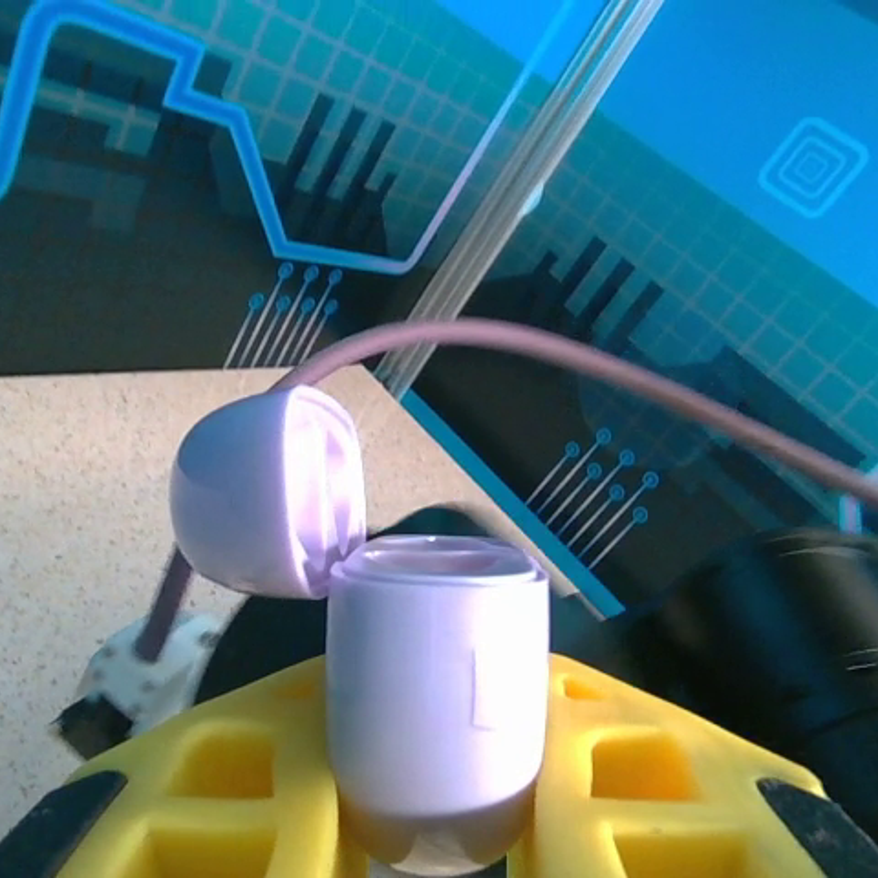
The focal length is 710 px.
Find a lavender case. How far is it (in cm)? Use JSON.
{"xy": [432, 679], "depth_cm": 6.0}
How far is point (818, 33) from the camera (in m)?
0.668
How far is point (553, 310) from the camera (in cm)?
85.1
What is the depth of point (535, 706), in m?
0.065
